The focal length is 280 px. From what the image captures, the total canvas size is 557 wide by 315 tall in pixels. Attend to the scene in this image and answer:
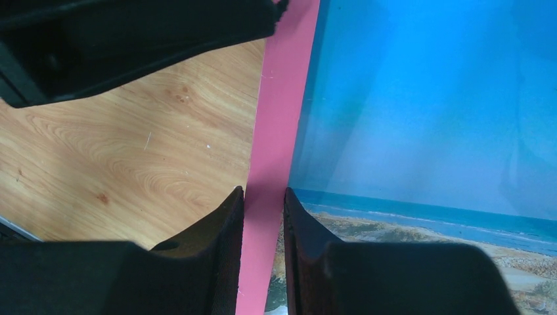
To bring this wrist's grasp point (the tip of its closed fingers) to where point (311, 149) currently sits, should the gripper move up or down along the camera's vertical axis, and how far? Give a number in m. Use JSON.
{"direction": "up", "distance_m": 0.024}

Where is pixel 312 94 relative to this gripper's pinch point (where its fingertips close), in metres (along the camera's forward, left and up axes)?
(0.015, -0.027, 0.055)

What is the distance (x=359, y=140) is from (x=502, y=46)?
9.1 cm

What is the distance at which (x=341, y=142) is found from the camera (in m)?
0.172

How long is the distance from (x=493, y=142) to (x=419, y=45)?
0.075m

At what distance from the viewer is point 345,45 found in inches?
6.03

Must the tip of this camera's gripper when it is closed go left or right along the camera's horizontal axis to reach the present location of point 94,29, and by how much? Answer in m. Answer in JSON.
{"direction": "left", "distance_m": 0.046}

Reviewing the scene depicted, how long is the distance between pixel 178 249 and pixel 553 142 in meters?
0.212

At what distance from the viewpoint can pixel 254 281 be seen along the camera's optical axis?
0.538 ft

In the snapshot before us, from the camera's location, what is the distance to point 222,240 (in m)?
0.085

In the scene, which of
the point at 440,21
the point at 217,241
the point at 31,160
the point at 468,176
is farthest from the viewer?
the point at 31,160

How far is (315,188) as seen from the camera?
18.2 cm

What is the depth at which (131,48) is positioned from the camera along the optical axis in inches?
3.50

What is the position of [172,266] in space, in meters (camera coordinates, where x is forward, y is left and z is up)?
(0.046, 0.017, -0.018)

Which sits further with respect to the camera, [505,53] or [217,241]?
[505,53]

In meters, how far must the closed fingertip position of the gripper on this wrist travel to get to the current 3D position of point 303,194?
0.043

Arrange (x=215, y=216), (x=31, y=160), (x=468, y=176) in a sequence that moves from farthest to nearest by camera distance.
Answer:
(x=31, y=160) > (x=468, y=176) > (x=215, y=216)

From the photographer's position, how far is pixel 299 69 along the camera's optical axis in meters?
0.125

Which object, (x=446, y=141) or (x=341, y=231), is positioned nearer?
(x=446, y=141)

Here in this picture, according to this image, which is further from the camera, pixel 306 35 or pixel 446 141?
pixel 446 141

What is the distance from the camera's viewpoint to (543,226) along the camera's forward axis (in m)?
0.182

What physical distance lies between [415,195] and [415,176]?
13 millimetres

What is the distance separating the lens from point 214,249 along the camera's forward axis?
7.6cm

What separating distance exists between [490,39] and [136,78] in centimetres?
17.8

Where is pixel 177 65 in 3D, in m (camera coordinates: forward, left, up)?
(0.265, 0.093, 0.085)

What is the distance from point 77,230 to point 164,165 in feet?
0.570

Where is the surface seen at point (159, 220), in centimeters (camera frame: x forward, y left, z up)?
(32.0, 13.2, -7.4)
